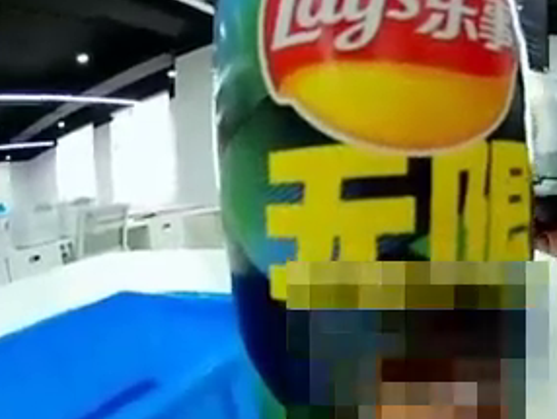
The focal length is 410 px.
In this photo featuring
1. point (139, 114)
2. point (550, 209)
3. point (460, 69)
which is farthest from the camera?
point (139, 114)

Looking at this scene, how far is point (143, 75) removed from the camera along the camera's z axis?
492.0cm

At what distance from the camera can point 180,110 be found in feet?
15.25

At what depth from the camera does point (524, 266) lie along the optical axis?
0.06m

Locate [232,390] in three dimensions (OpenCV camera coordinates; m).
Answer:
(-0.021, 0.068, 0.149)

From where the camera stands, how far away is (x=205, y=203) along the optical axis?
445.9cm

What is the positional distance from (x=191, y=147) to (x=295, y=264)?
15.290ft

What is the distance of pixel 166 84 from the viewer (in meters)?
5.05

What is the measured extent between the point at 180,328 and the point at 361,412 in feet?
0.73

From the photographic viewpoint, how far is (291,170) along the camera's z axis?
58mm

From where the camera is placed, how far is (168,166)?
5076 millimetres

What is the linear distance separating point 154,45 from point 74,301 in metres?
4.48

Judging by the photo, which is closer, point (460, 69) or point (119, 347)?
point (460, 69)

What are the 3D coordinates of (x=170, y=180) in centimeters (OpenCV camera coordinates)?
(-137.3, -38.4, 504.4)

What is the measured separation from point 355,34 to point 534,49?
3.921 ft

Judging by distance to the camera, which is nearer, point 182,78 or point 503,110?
point 503,110

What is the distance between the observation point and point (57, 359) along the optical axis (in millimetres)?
228

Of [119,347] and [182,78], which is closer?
[119,347]

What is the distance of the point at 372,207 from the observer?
0.06 meters

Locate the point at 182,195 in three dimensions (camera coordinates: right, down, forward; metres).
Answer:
(-1.130, -0.176, 4.695)

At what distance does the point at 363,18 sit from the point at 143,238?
10.032 ft

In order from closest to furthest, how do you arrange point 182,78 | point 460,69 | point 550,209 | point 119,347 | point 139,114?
1. point 460,69
2. point 550,209
3. point 119,347
4. point 182,78
5. point 139,114

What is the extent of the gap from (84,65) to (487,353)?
17.781 feet
